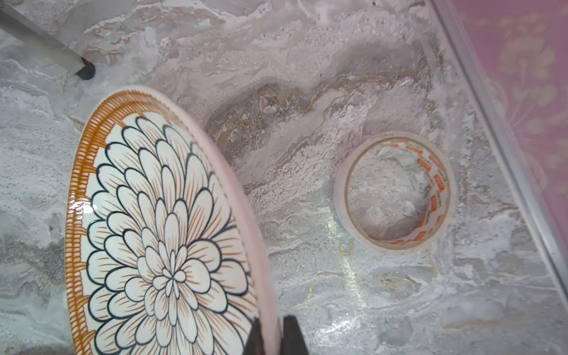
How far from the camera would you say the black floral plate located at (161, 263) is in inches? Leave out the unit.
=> 6.3
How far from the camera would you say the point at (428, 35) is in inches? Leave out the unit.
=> 9.5
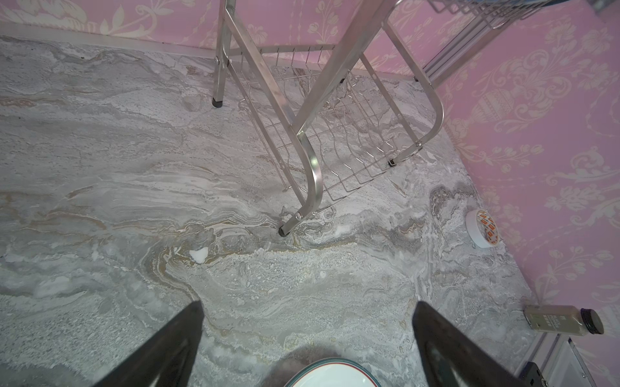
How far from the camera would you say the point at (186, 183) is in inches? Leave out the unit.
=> 11.8
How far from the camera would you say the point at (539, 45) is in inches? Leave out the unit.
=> 20.8
